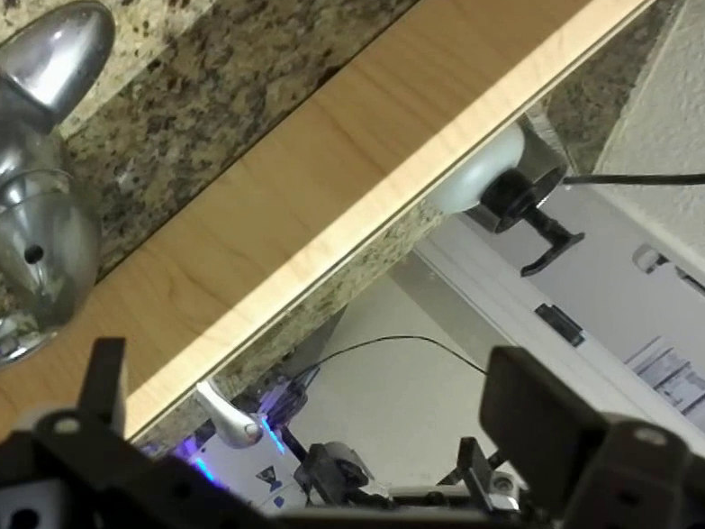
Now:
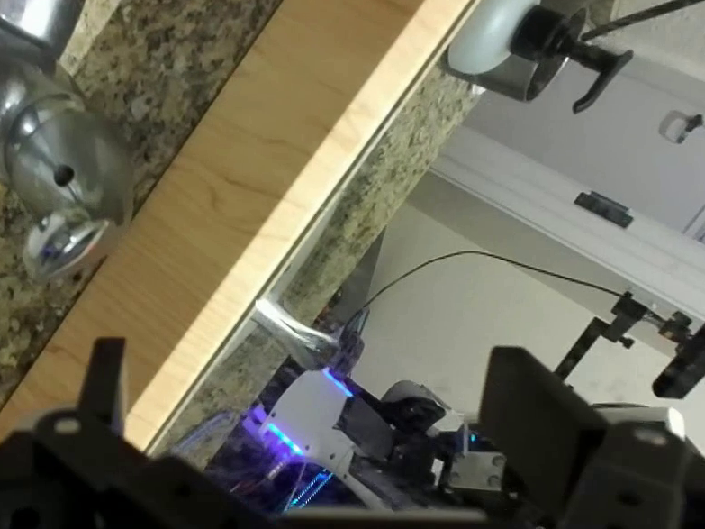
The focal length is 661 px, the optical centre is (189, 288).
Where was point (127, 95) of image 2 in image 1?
[118, 168]
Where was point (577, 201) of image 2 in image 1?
[537, 310]
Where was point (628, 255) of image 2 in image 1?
[572, 372]
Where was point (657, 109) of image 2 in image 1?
[634, 239]
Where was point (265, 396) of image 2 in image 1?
[196, 435]
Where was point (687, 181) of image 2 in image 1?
[646, 311]
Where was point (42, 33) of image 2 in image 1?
[50, 102]
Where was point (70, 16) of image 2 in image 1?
[80, 90]
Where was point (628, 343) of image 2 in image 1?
hidden
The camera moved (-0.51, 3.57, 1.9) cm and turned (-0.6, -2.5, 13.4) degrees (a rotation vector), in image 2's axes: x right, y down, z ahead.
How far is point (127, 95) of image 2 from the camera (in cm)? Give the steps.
In image 1: (118, 168)
Lens distortion: small
Corrected for the turn = (118, 168) rotated by (0.6, 2.5, -13.4) degrees = (120, 178)
Disparity in y = 178 - 95 = 83 px
Pixels from centre = 178 - 288 = -110 px
Depth = (focal length * move down - pixels from centre * move ahead) / disparity = (661 * 3.57 - (-110) * 1.9) / 83 = (2359.77 - (-209)) / 83 = 2568.77 / 83 = 30.9 cm
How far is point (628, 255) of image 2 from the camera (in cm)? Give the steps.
In image 1: (572, 372)
Lens distortion: small
Corrected for the turn = (572, 372) rotated by (0.6, 2.5, -13.4) degrees = (620, 270)
Disparity in y = 270 - 255 = 15 px
Pixels from centre = 270 - 288 = -18 px
Depth = (focal length * move down - pixels from centre * move ahead) / disparity = (661 * 3.57 - (-18) * 1.9) / 15 = (2359.77 - (-34.2)) / 15 = 2393.97 / 15 = 159.6 cm
